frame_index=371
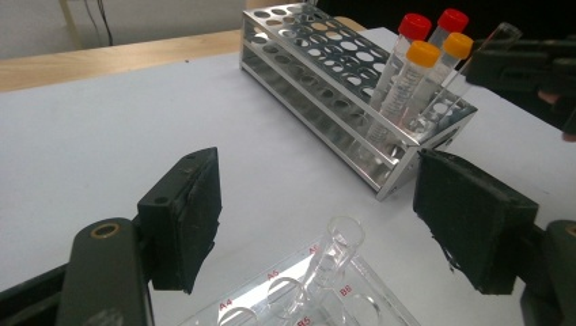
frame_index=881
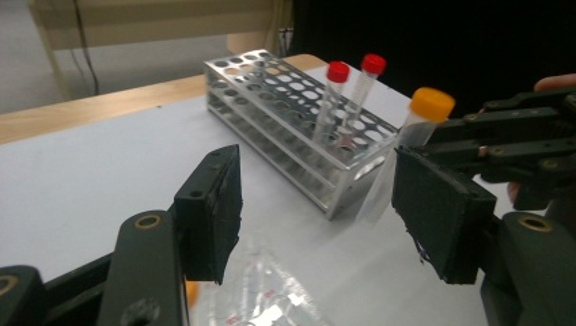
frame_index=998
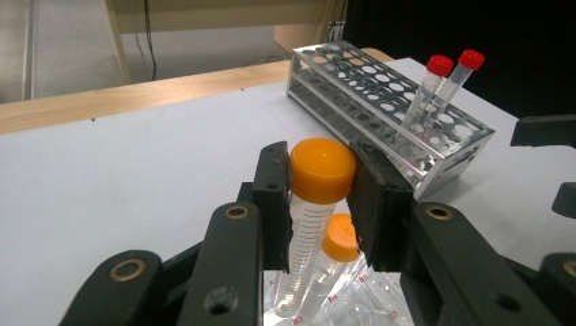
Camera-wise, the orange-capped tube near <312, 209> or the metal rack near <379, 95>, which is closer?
The orange-capped tube.
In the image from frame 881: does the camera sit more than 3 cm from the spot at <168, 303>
Yes.
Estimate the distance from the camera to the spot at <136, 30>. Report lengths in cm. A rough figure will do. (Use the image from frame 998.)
135 cm.
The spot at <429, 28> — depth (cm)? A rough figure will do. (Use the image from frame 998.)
122 cm.
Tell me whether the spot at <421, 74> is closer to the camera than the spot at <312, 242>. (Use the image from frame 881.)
No.
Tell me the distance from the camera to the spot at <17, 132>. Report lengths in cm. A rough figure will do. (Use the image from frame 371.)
25 cm.
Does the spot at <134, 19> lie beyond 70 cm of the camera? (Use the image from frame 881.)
Yes.
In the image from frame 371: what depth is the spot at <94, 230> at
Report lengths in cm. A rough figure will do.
6 cm.
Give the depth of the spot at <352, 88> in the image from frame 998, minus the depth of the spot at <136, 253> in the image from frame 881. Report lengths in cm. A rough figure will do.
28 cm.
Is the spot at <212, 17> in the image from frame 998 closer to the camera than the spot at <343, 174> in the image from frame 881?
No.
